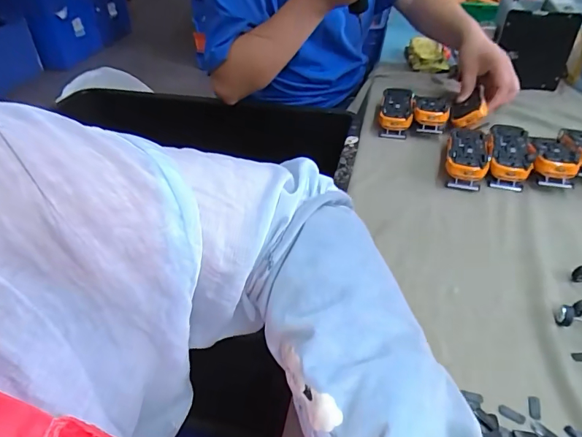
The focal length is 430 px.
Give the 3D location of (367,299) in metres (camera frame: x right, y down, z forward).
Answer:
(0.047, 0.050, 0.263)

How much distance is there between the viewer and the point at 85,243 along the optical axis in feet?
0.72

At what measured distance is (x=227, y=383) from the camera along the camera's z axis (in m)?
0.63

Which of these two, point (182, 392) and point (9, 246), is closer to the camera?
point (9, 246)

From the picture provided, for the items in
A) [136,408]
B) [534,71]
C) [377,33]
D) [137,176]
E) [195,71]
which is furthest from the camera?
[195,71]

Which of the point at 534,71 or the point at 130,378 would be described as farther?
the point at 534,71

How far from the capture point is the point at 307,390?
25.7cm

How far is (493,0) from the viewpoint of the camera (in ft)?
3.22

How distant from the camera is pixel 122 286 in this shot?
241mm

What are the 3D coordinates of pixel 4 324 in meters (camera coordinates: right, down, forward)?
(-0.134, 0.049, 0.200)

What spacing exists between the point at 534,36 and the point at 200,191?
0.74 metres

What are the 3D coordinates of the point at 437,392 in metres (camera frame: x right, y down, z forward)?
(0.089, 0.106, 0.260)

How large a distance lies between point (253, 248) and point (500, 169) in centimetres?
43.5

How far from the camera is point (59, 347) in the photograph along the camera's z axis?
0.23 meters

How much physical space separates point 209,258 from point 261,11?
0.58 m

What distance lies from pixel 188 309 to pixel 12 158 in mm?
126

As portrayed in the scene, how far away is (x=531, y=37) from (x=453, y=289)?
54.2 centimetres

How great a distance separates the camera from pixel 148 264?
9.45 inches

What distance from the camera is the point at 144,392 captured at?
1.049 ft

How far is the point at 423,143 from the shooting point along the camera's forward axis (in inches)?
26.77

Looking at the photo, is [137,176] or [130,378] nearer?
[137,176]

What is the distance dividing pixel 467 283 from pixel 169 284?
0.33 metres

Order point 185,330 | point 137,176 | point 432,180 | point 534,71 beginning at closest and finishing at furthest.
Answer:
point 137,176 → point 185,330 → point 432,180 → point 534,71
